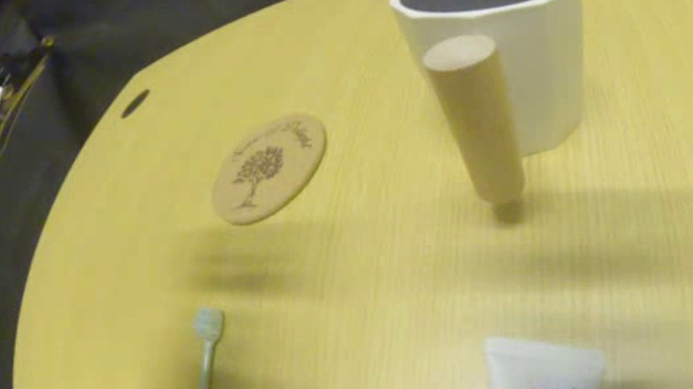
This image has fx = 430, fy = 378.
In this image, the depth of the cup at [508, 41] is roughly fourteen centimetres.
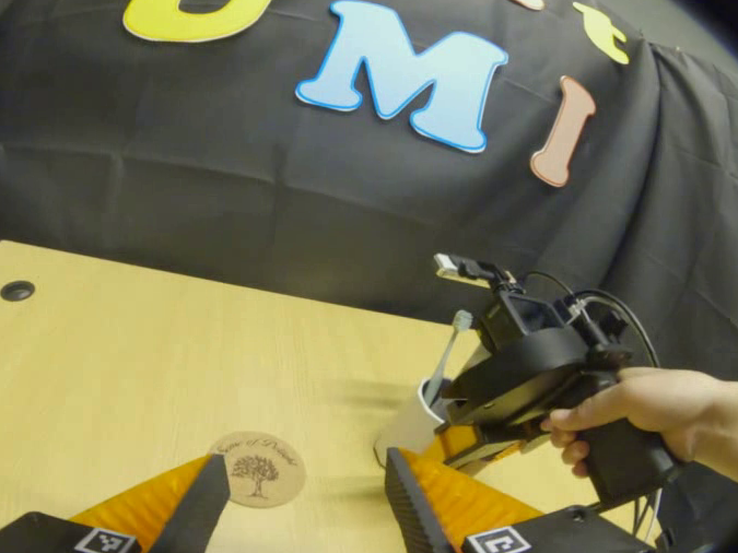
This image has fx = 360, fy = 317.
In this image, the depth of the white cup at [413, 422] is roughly thirty-four centimetres.
